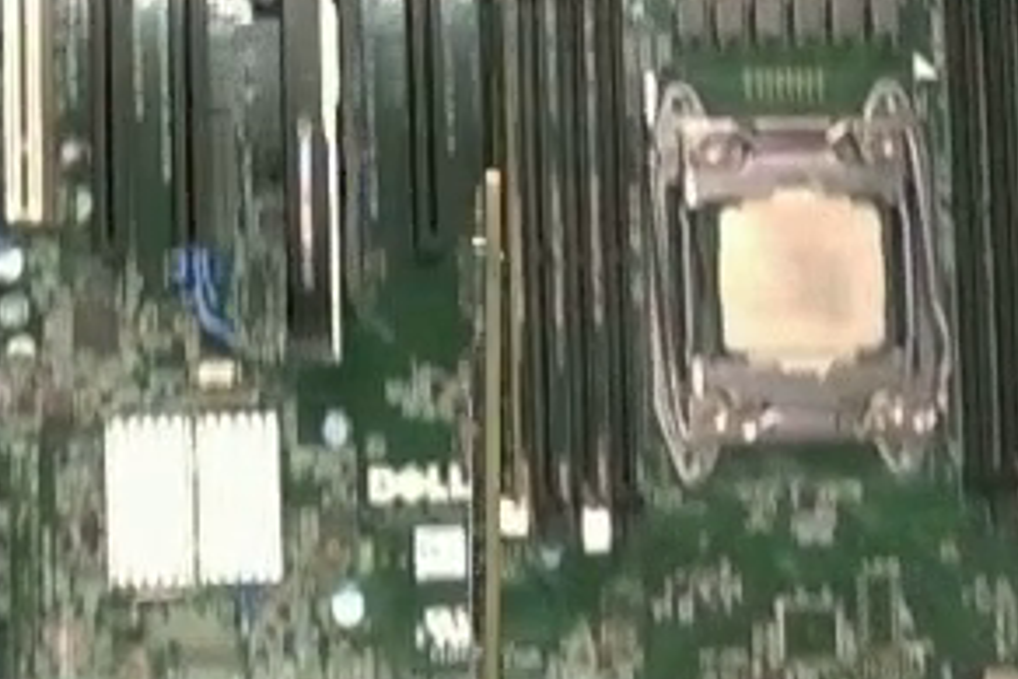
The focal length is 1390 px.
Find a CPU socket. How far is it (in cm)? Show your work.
Location: (795, 264)
Edge pixels: (795, 122), (801, 444)
Apparent size = sqrt((801 - 795)^2 + (444 - 122)^2) = 322 px
True size ≈ 8.4 cm
Distance = focal length * true size / apparent size = 1390 * 8.4 / 322 = 36.3 cm
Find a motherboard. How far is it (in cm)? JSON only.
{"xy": [390, 82], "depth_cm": 36.3}
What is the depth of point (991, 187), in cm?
36.6
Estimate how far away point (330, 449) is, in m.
0.360
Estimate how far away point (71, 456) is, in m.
0.357
